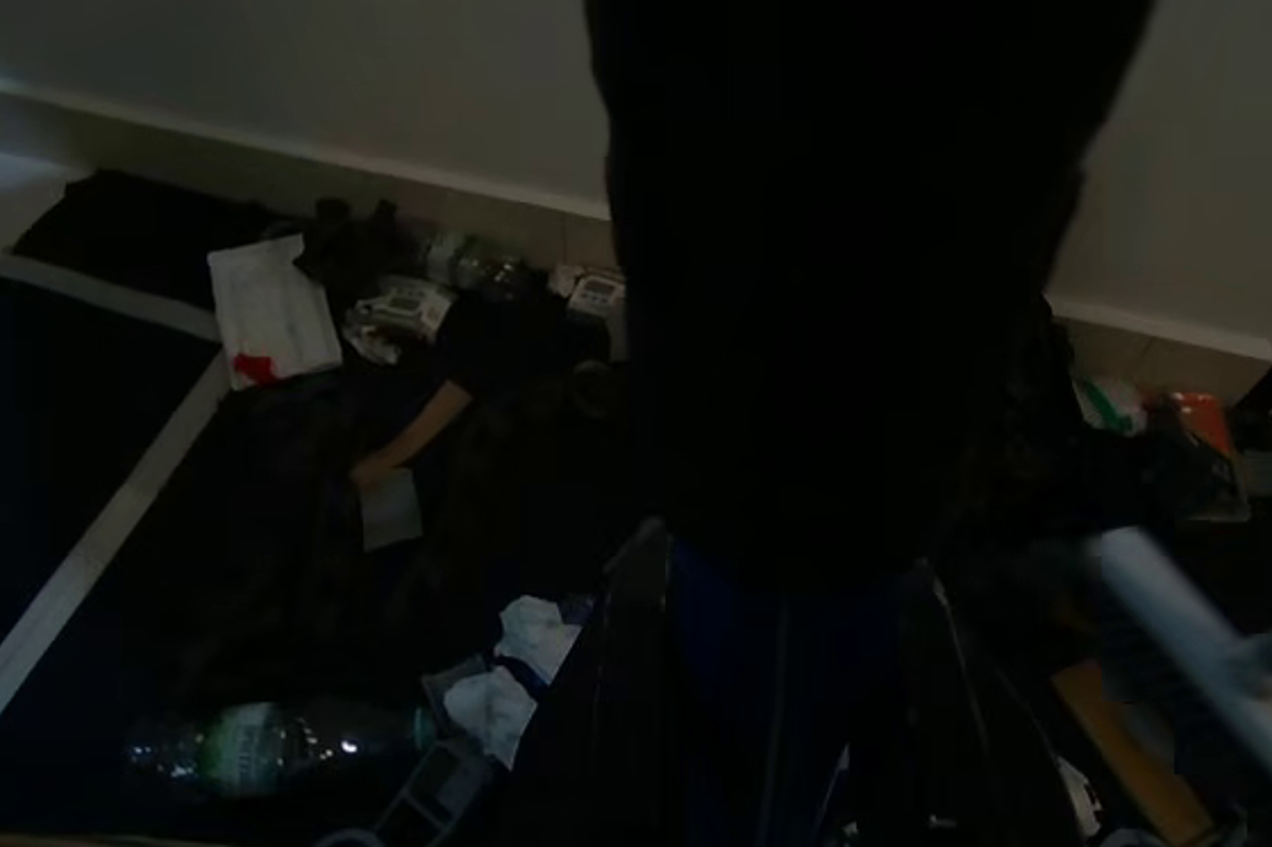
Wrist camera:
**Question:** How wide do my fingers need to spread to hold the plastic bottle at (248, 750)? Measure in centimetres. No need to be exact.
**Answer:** About 6 centimetres, judging by the image.

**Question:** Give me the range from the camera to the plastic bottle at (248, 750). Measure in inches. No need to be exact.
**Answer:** Roughly 24 inches.

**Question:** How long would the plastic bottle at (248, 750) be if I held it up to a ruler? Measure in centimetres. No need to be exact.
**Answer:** About 20 centimetres, I think.

